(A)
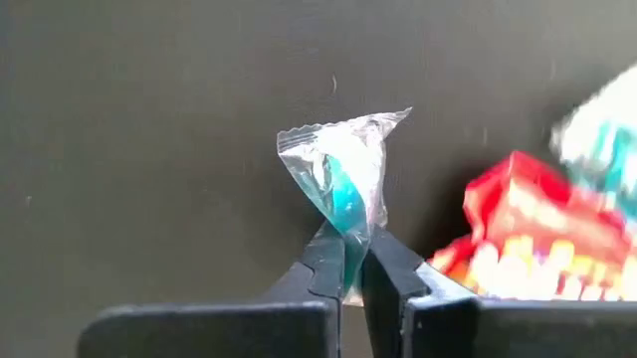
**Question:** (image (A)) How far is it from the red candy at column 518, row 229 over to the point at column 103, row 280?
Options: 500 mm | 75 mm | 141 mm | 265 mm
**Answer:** 141 mm

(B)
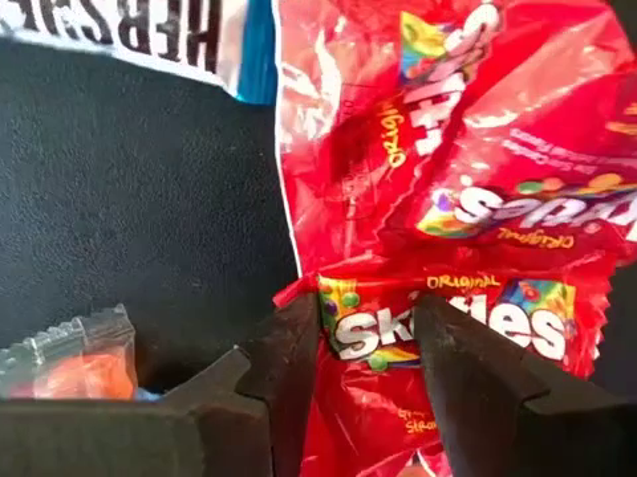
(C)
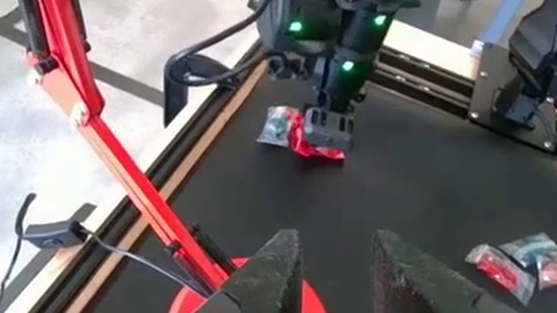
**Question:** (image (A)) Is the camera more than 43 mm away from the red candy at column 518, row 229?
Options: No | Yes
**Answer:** Yes

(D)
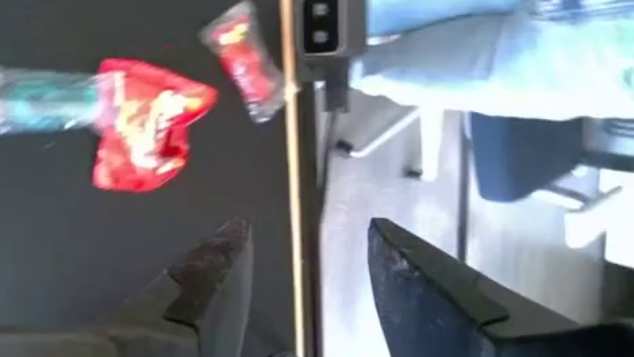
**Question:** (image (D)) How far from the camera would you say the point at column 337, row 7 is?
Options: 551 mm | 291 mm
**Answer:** 291 mm

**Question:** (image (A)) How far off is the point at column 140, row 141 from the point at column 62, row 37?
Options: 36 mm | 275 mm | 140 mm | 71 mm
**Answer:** 36 mm

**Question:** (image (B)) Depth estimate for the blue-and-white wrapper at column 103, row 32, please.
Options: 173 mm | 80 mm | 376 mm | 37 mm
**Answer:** 80 mm

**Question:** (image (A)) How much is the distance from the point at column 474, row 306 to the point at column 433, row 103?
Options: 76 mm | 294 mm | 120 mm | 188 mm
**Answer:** 76 mm

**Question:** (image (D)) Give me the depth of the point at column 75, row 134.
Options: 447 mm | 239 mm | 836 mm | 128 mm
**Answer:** 239 mm

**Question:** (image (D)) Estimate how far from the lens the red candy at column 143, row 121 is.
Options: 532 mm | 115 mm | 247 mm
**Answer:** 247 mm

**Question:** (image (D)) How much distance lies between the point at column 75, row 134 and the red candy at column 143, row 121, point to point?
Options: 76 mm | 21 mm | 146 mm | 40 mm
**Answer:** 40 mm

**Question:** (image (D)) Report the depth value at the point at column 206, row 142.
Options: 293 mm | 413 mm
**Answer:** 293 mm

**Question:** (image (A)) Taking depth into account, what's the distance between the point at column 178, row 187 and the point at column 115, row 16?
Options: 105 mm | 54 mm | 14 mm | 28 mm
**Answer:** 54 mm

